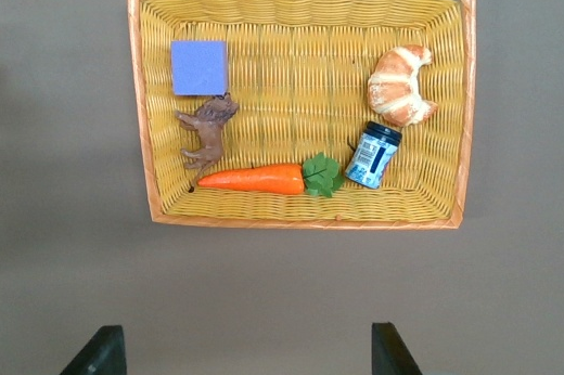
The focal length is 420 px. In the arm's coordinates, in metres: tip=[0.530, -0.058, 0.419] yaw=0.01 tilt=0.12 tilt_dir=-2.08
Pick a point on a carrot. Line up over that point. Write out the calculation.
Carrot: pixel (281, 178)
Going straight down, the gripper lands at: (285, 154)
Gap right in the picture: about -0.004 m
Gap up in the picture: about -0.026 m
Picture right, in the arm's axes = (cos(yaw), sin(yaw)) = (cos(0.01), sin(0.01)) = (1.000, 0.010)
Picture up, in the arm's axes = (-sin(yaw), cos(yaw)) = (-0.010, 1.000)
Move = gap right * picture right + gap up * picture up = -0.004 * (1.000, 0.010) + (-0.026) * (-0.010, 1.000) = (-0.004, -0.026) m
New position = tip + move = (0.530, -0.058) + (-0.004, -0.026) = (0.526, -0.084) m
Length of the move = sqrt((-0.004)^2 + (-0.026)^2) = 0.026 m
Lined up before moving (within 0.02 m)? 0.026 >= 0.02, so no
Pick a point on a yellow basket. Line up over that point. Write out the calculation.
Yellow basket: pixel (305, 44)
Going straight down, the gripper lands at: (285, 154)
Gap right in the picture: about 0.026 m
Gap up in the picture: about 0.142 m
Picture right, in the arm's axes = (cos(yaw), sin(yaw)) = (cos(0.01), sin(0.01)) = (1.000, 0.010)
Picture up, in the arm's axes = (-sin(yaw), cos(yaw)) = (-0.010, 1.000)
Move = gap right * picture right + gap up * picture up = 0.026 * (1.000, 0.010) + 0.142 * (-0.010, 1.000) = (0.025, 0.142) m
New position = tip + move = (0.530, -0.058) + (0.025, 0.142) = (0.555, 0.084) m
Length of the move = sqrt(0.025^2 + 0.142^2) = 0.144 m
Lined up before moving (within 0.02 m)? 0.144 >= 0.02, so no
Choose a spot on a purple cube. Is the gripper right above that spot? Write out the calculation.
Purple cube: pixel (200, 61)
Going straight down, the gripper lands at: (285, 154)
Gap right in the picture: about -0.094 m
Gap up in the picture: about 0.120 m
Picture right, in the arm's axes = (cos(yaw), sin(yaw)) = (cos(0.01), sin(0.01)) = (1.000, 0.010)
Picture up, in the arm's axes = (-sin(yaw), cos(yaw)) = (-0.010, 1.000)
Move = gap right * picture right + gap up * picture up = -0.094 * (1.000, 0.010) + 0.120 * (-0.010, 1.000) = (-0.095, 0.119) m
New position = tip + move = (0.530, -0.058) + (-0.095, 0.119) = (0.435, 0.061) m
Length of the move = sqrt((-0.095)^2 + 0.119^2) = 0.152 m
Lined up (within 0.02 m)? 0.152 >= 0.02, so no
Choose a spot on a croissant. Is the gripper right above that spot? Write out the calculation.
Croissant: pixel (395, 99)
Going straight down, the gripper lands at: (285, 154)
Gap right in the picture: about 0.134 m
Gap up in the picture: about 0.075 m
Picture right, in the arm's axes = (cos(yaw), sin(yaw)) = (cos(0.01), sin(0.01)) = (1.000, 0.010)
Picture up, in the arm's axes = (-sin(yaw), cos(yaw)) = (-0.010, 1.000)
Move = gap right * picture right + gap up * picture up = 0.134 * (1.000, 0.010) + 0.075 * (-0.010, 1.000) = (0.133, 0.076) m
New position = tip + move = (0.530, -0.058) + (0.133, 0.076) = (0.663, 0.018) m
Length of the move = sqrt(0.133^2 + 0.076^2) = 0.153 m
Lined up (within 0.02 m)? 0.153 >= 0.02, so no
